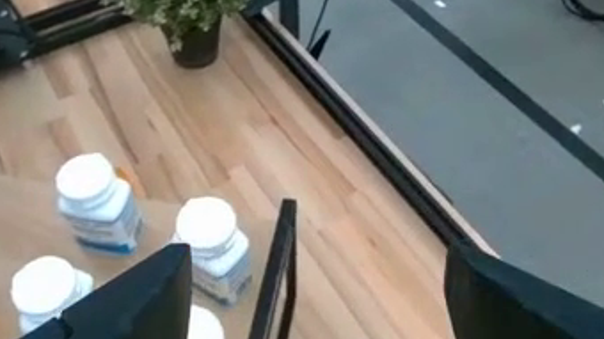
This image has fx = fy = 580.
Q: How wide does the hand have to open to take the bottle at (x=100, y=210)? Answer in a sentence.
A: I'd estimate 5 cm.
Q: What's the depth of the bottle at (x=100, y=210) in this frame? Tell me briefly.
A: Depth: 41 cm.
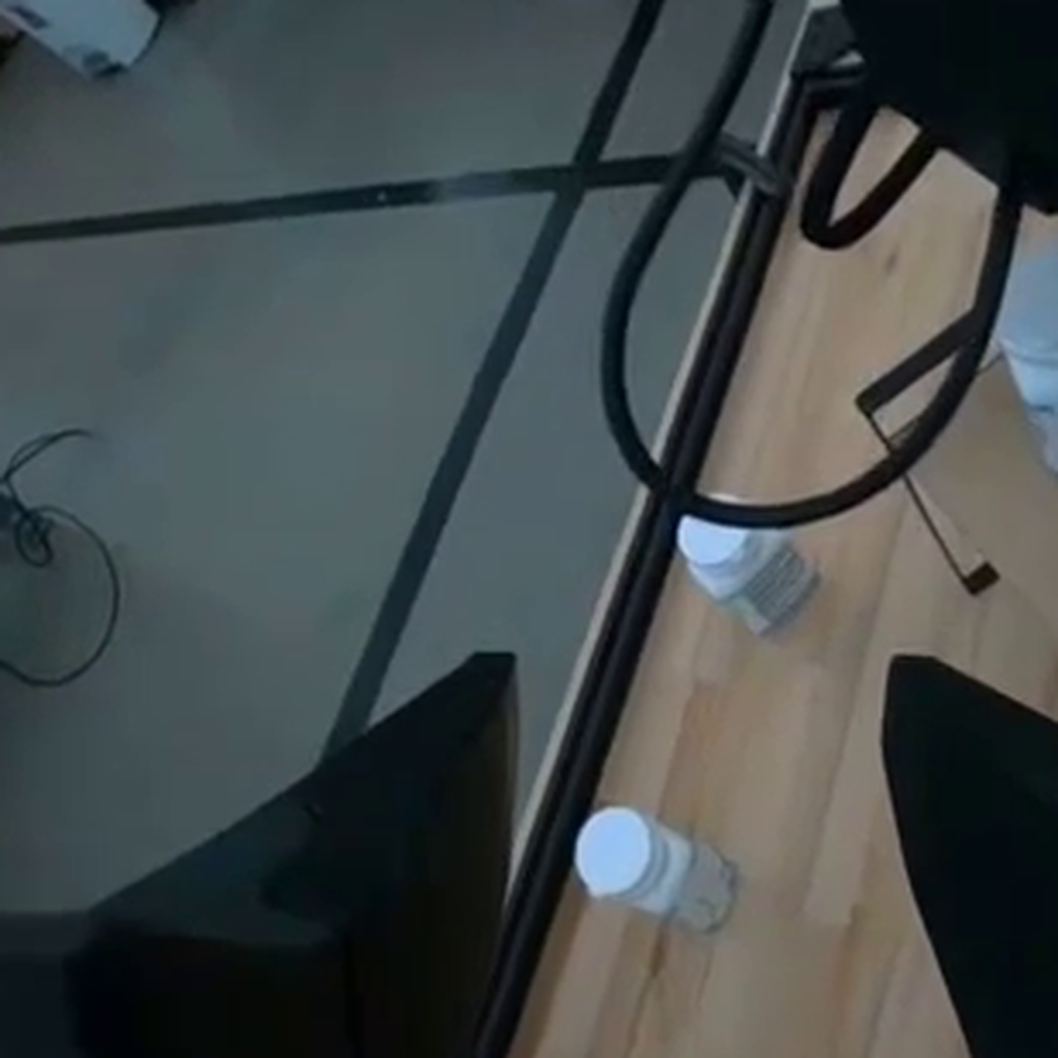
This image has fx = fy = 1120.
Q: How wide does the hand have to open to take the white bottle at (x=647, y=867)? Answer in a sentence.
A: I'd estimate 4 cm.
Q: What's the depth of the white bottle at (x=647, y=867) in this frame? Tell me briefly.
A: Depth: 49 cm.
